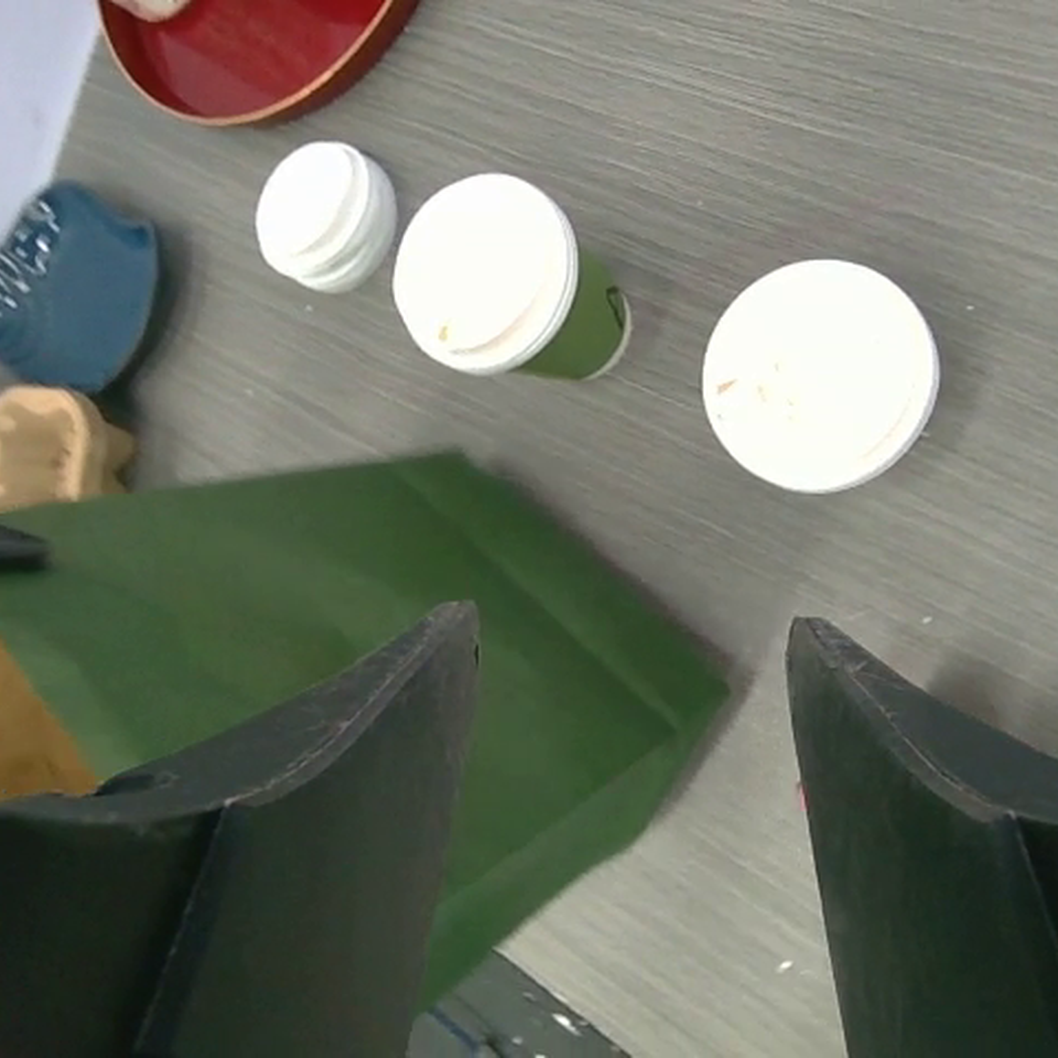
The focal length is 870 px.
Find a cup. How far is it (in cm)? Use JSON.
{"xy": [497, 287], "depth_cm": 38.1}
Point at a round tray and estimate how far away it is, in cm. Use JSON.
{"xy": [223, 65], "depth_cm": 59.7}
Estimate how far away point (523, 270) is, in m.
0.377
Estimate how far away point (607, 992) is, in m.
0.478
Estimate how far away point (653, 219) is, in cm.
47.9
